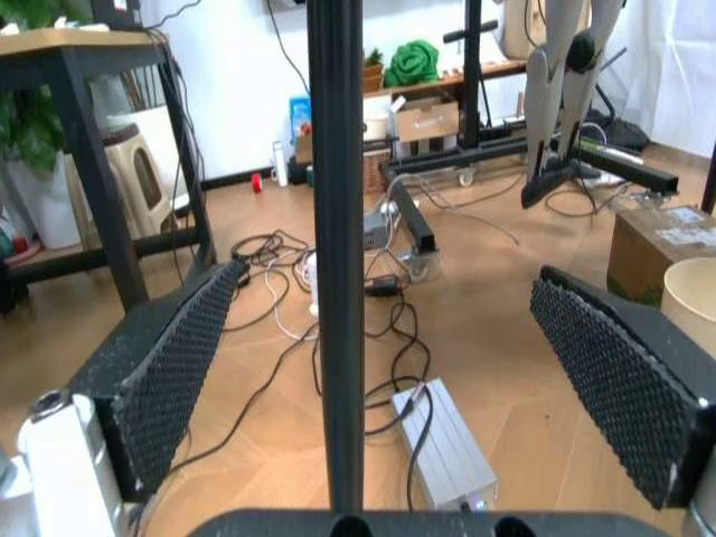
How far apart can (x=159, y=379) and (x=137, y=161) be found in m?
2.10

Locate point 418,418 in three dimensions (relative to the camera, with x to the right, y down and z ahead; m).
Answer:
(0.140, 0.256, 0.820)

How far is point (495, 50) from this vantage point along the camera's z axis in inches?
92.31

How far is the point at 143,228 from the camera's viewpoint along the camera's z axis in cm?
177.4

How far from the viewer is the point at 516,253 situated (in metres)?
1.40

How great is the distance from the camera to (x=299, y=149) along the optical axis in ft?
7.61

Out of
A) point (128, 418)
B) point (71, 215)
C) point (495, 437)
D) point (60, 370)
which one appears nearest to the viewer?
point (128, 418)

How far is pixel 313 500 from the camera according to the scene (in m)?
0.75

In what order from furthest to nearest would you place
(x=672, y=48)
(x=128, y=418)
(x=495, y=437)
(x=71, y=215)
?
(x=71, y=215) → (x=672, y=48) → (x=495, y=437) → (x=128, y=418)

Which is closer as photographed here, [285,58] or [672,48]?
[672,48]

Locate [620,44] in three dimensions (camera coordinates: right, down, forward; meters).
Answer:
(1.500, -0.959, 2.057)

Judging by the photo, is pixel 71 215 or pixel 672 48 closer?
pixel 672 48

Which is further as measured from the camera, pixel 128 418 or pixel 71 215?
pixel 71 215

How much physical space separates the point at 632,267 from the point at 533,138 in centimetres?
42.5

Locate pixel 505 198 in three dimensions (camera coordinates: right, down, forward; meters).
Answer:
(0.738, -0.261, 1.804)

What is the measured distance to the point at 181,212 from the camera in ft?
7.23

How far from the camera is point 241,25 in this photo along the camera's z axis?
2.29 metres

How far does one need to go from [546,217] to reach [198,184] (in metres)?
1.53

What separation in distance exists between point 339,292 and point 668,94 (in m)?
2.25

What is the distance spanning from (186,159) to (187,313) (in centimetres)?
160.5

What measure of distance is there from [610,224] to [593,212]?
0.360 ft

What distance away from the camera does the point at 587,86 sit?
4.110ft

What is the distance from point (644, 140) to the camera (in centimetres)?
196.8
